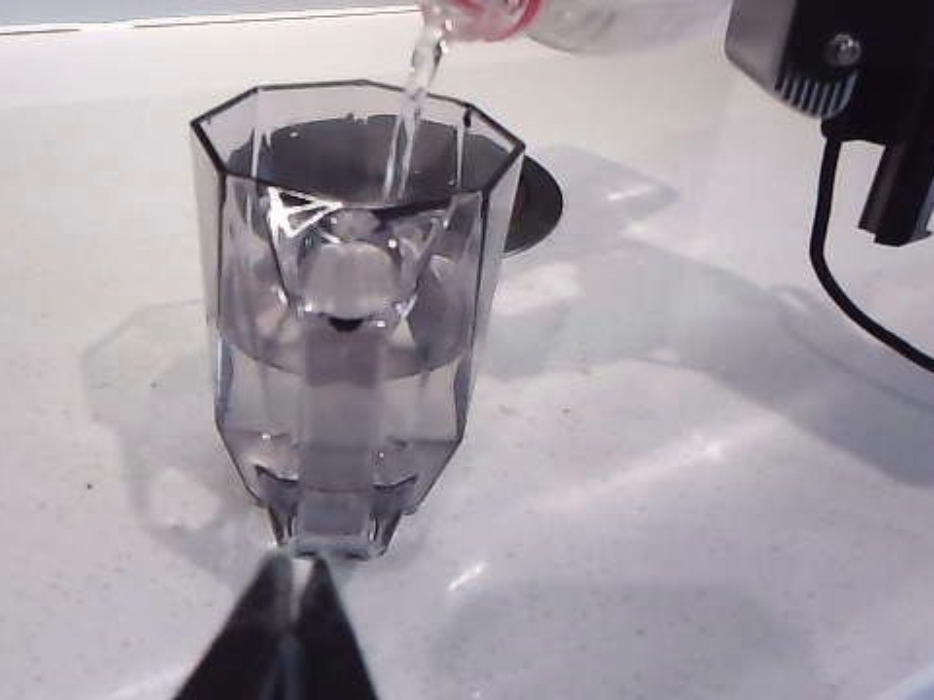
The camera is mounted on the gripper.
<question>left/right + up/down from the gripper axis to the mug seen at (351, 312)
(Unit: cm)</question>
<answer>right 0.1 cm, down 2.5 cm</answer>
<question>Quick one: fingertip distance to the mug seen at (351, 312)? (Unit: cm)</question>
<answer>9.3 cm</answer>
